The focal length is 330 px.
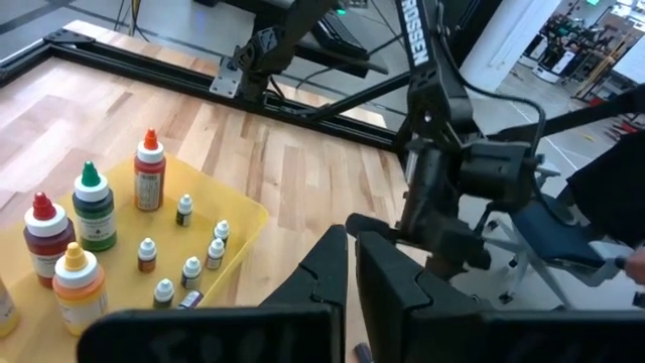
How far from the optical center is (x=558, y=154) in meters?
3.584

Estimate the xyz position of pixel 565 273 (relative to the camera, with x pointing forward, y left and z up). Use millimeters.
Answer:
(2079, -1548, -574)

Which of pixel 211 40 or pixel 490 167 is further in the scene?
pixel 211 40

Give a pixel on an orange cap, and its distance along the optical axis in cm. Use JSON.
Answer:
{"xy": [149, 139], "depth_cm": 37.5}

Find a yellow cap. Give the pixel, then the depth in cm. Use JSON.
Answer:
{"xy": [74, 256], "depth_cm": 25.1}

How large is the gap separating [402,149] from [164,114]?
0.509 meters

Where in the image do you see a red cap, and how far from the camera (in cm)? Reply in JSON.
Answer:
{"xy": [43, 208], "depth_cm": 27.2}

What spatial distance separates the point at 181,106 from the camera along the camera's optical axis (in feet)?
2.052

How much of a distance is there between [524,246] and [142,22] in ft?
10.782

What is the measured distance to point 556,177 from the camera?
2118 millimetres

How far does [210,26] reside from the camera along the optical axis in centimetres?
310.6

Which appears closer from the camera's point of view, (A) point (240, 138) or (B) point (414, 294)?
(B) point (414, 294)

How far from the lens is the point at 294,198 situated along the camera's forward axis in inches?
21.72

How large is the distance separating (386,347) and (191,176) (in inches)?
15.99

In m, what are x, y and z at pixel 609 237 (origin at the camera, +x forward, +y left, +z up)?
(1.640, -1.442, -0.268)

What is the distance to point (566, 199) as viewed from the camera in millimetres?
1894

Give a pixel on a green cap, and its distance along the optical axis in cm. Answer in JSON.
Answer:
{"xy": [92, 175], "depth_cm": 31.1}

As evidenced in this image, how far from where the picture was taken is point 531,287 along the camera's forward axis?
1.931m

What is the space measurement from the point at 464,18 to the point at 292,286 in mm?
680

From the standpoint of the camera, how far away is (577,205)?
5.958 ft

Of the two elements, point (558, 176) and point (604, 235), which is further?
point (558, 176)
